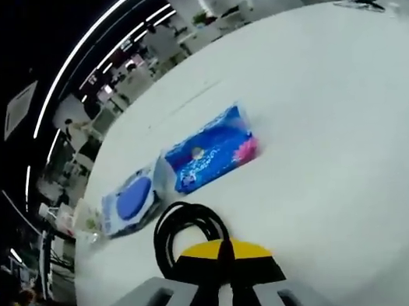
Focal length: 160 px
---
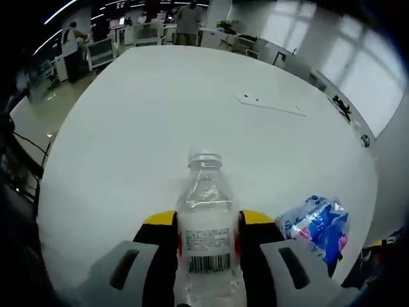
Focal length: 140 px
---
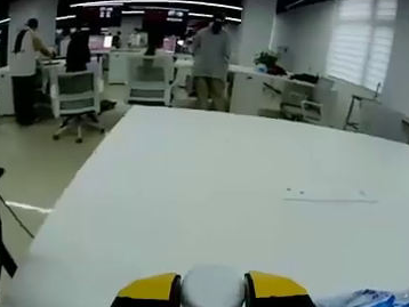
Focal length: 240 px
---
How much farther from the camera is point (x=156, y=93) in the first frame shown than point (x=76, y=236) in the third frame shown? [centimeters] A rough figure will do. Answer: 36 cm
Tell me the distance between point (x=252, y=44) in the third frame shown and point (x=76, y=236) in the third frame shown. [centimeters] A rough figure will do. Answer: 578 cm
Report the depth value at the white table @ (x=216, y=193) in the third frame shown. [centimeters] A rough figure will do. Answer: 49 cm
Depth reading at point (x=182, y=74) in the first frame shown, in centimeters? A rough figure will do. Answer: 64 cm
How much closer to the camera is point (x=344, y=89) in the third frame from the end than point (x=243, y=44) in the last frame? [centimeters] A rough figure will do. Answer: 512 cm
